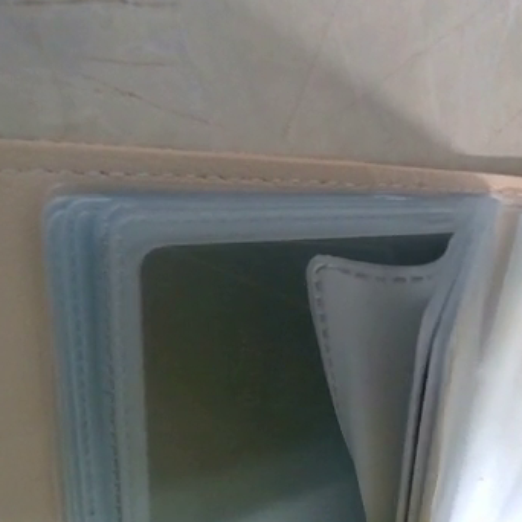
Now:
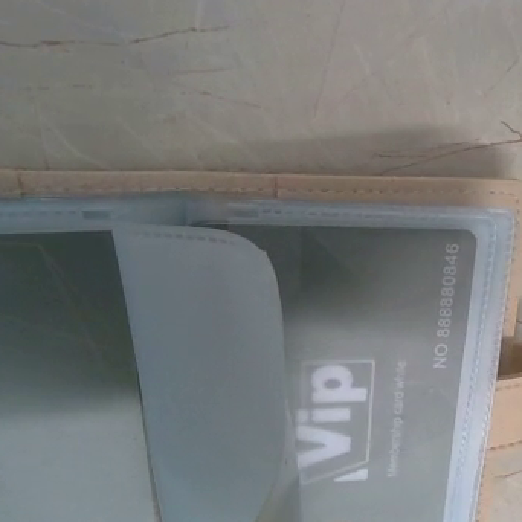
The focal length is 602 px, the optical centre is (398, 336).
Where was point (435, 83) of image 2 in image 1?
[437, 117]
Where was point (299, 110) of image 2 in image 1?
[263, 133]
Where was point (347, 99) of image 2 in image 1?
[327, 125]
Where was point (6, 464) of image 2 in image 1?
out of view
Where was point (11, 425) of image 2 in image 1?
out of view
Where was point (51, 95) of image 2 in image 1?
out of view
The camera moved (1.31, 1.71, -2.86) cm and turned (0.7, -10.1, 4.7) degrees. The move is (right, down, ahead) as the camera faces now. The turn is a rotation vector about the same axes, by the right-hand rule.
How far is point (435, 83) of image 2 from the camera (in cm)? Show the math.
Same point in image 1: (437, 117)
Lens distortion: small
With the camera's turn undone = (437, 117) rotated by (-0.7, 10.1, -4.7) degrees = (527, 113)
Parallax in x = 527 - 435 = 92 px
Pixels from centre = 527 - 398 = 129 px
Depth = (focal length · move right - pixels from centre · move ahead) / parallax = (602 · 1.31 - 129 · (-2.86)) / 92 = (788.62 - (-368.94)) / 92 = 1157.56 / 92 = 12.6 cm
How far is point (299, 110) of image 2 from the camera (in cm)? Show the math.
Same point in image 1: (263, 133)
Lens distortion: small
With the camera's turn undone = (263, 133) rotated by (-0.7, 10.1, -4.7) degrees = (356, 153)
Parallax in x = 356 - 299 = 57 px
Pixels from centre = 356 - 398 = -42 px
Depth = (focal length · move right - pixels from centre · move ahead) / parallax = (602 · 1.31 - (-42) · (-2.86)) / 57 = (788.62 - 120.12) / 57 = 668.5 / 57 = 11.7 cm
